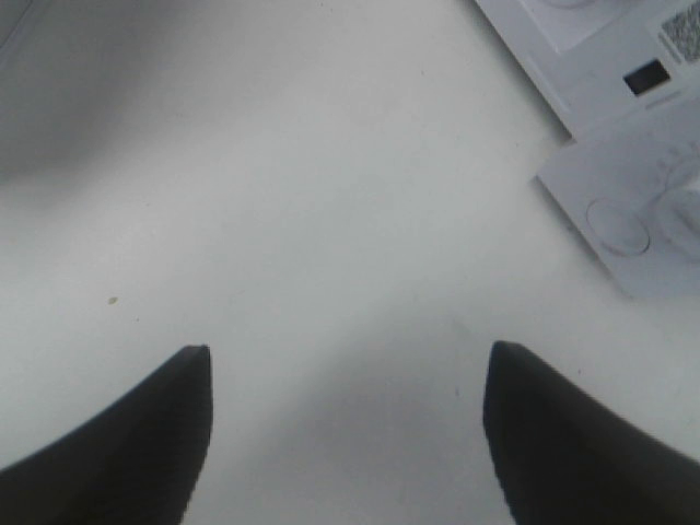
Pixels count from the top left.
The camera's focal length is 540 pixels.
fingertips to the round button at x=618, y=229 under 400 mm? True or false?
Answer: true
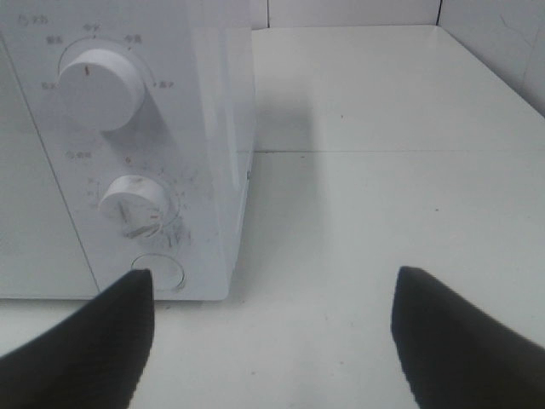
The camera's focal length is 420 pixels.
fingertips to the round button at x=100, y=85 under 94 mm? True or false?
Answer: false
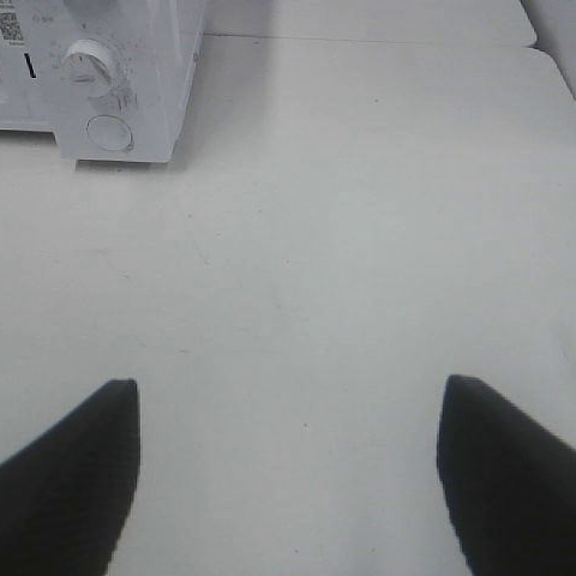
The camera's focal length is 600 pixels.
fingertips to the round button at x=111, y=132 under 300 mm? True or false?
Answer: false
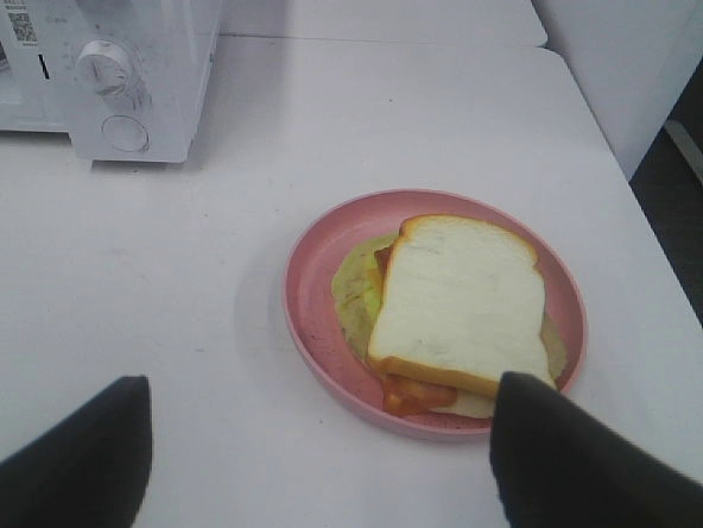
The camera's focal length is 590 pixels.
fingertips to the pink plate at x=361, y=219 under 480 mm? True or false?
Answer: true
